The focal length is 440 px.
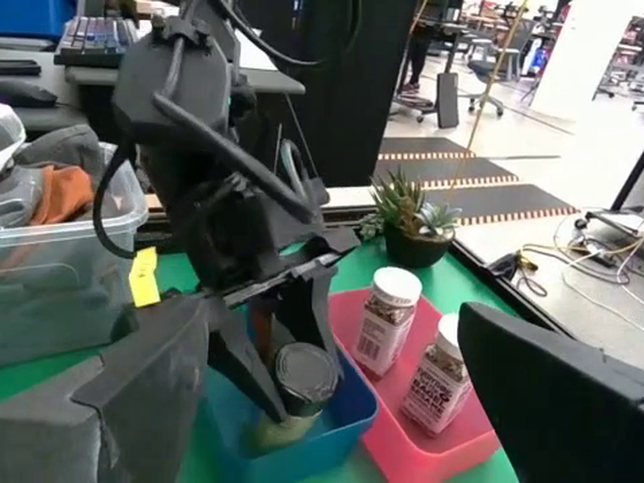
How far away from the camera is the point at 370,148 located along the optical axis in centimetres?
234.0

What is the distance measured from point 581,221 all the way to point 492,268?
9.155ft

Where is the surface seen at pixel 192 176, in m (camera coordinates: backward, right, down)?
(-0.270, -0.081, -0.040)

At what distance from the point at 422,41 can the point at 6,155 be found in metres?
4.748

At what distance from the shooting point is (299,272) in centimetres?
30.2

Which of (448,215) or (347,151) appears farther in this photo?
(347,151)

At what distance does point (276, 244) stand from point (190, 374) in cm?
18.6

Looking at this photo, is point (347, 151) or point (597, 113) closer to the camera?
point (347, 151)

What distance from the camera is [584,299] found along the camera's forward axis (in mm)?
2293

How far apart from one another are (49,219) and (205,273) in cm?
19.2

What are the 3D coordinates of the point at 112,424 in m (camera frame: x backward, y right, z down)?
(-0.060, -0.030, 0.026)

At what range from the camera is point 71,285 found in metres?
0.363

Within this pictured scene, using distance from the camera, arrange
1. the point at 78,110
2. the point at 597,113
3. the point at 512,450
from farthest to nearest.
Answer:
the point at 597,113 → the point at 78,110 → the point at 512,450

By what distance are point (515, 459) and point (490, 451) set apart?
0.333 meters

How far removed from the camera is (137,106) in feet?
0.696

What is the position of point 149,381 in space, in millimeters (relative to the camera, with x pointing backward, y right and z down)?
(-71, -29, 23)

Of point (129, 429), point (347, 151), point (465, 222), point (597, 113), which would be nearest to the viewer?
point (129, 429)

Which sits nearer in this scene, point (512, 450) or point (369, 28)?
point (512, 450)

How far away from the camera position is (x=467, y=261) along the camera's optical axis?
0.670 meters

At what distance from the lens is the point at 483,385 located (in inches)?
3.81

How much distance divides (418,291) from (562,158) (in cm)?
445.8

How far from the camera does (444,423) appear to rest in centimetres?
38.5

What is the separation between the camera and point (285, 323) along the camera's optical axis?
0.327 metres
